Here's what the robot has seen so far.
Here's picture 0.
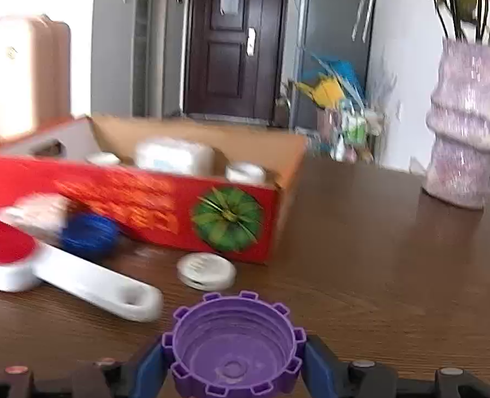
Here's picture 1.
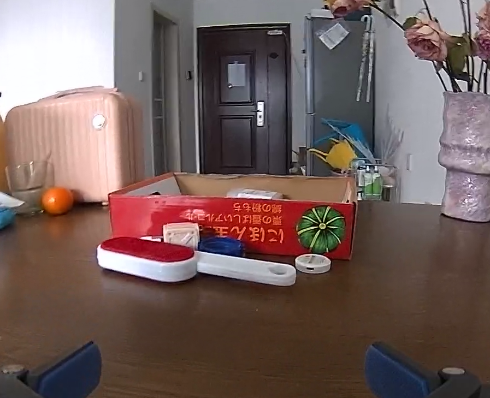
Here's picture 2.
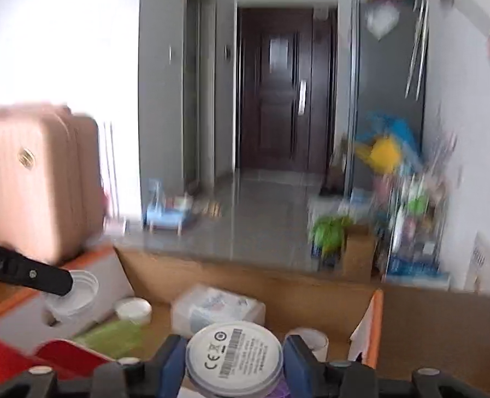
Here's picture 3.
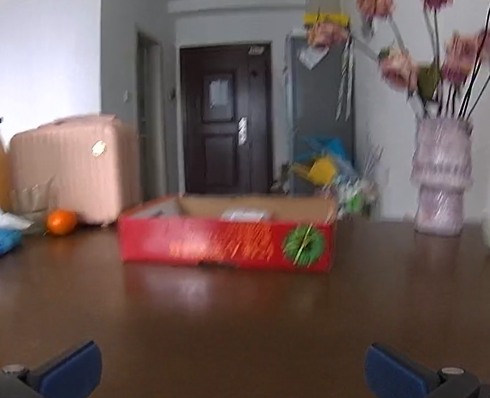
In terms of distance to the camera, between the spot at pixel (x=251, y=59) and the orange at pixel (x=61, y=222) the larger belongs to the spot at pixel (x=251, y=59).
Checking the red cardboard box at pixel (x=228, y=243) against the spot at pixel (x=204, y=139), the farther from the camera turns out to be the spot at pixel (x=204, y=139).
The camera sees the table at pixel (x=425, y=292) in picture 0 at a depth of 32.3 cm.
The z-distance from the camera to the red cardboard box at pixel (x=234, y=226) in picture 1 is 50.6 cm.
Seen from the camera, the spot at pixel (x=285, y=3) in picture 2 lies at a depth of 439.4 cm.
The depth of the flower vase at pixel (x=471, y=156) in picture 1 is 66.0 cm.
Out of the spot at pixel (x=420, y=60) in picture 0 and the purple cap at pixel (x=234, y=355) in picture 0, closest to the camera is the purple cap at pixel (x=234, y=355) in picture 0.
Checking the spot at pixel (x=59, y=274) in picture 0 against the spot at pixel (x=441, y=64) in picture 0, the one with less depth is the spot at pixel (x=59, y=274) in picture 0.
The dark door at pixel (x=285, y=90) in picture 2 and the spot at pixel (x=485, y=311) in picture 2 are 442.4 cm apart.
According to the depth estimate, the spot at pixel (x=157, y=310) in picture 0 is 27.2 cm from the camera.
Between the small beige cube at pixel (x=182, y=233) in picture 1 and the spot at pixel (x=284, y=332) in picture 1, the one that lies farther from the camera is the small beige cube at pixel (x=182, y=233) in picture 1.
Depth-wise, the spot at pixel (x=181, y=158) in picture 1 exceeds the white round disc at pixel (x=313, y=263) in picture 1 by 417.4 cm.
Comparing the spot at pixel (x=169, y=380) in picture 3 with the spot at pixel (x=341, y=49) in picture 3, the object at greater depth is the spot at pixel (x=341, y=49) in picture 3.
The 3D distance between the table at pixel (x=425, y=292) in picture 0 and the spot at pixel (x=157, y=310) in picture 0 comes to 22.5 cm.
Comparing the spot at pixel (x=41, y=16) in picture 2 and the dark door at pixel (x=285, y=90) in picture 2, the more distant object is the dark door at pixel (x=285, y=90) in picture 2.
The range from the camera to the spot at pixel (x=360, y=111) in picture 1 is 318.8 cm.
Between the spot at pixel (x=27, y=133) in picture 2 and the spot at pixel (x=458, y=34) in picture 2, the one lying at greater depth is the spot at pixel (x=458, y=34) in picture 2.
